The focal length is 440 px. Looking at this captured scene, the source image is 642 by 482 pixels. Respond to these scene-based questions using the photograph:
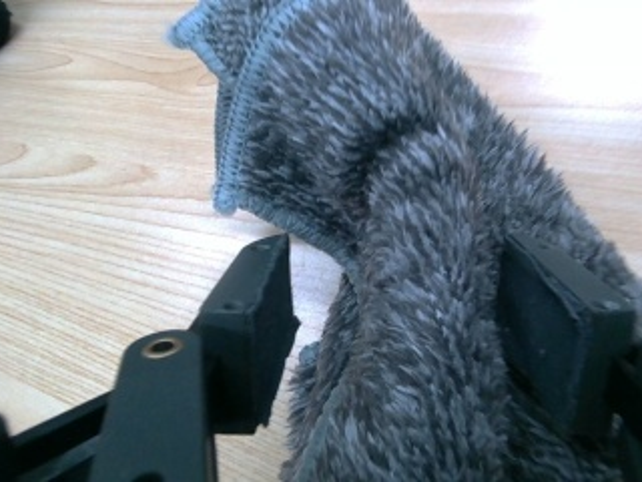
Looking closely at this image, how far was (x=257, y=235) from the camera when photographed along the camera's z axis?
16.6 cm

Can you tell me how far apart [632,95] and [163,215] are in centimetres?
18.3

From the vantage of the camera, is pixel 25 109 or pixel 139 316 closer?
pixel 139 316

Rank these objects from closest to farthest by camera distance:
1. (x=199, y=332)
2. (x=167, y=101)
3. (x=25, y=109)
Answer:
(x=199, y=332)
(x=167, y=101)
(x=25, y=109)

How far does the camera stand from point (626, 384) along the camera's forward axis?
0.201 ft

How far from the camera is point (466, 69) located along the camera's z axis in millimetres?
171

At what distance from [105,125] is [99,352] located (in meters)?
0.12

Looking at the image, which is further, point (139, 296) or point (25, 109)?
point (25, 109)

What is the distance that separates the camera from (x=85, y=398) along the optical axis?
0.16 meters

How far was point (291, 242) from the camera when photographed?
0.16 metres

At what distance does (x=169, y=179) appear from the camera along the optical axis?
0.20m

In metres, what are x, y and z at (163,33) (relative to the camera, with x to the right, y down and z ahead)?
(-0.087, -0.115, 0.249)

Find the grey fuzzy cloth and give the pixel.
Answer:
[408,252]

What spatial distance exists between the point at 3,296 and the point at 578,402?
21.6 centimetres

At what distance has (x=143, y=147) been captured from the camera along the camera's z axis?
8.28 inches

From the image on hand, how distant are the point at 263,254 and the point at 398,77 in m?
0.04

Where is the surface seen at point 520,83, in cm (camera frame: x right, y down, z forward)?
(7.6, -6.0, 15.9)

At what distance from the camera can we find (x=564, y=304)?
68mm

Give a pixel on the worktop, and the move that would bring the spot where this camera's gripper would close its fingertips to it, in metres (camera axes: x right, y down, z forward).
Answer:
[67, 201], offset (-0.134, -0.024, 0.098)
